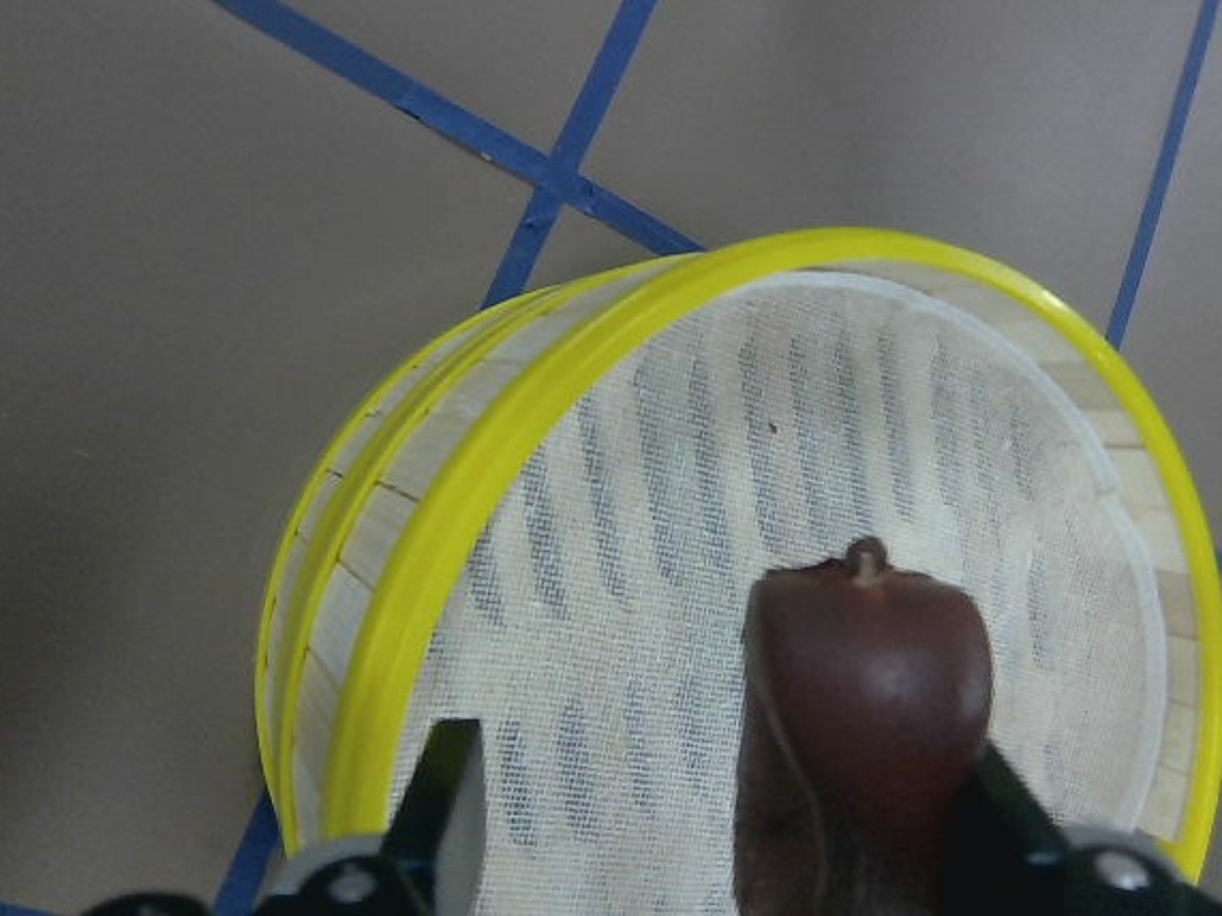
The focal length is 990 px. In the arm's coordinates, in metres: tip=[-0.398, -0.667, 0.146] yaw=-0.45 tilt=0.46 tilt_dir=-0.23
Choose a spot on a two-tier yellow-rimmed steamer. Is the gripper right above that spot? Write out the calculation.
Two-tier yellow-rimmed steamer: at (529, 536)
Where the gripper would land: (566, 672)
Error right in the image: about -0.009 m
Error up in the image: about 0.029 m
Image right, in the arm's axes = (cos(yaw), sin(yaw)) = (cos(-0.45), sin(-0.45)) = (0.900, -0.435)
Image up, in the arm's axes = (-sin(yaw), cos(yaw)) = (0.435, 0.900)
Move = error right * image right + error up * image up = -0.009 * (0.900, -0.435) + 0.029 * (0.435, 0.900) = (0.005, 0.030) m
Goal = tip + move = (-0.398, -0.667) + (0.005, 0.030) = (-0.393, -0.637) m
Length of the move = sqrt(0.005^2 + 0.030^2) = 0.030 m
Lined up (within 0.02 m)? 0.030 >= 0.02, so no
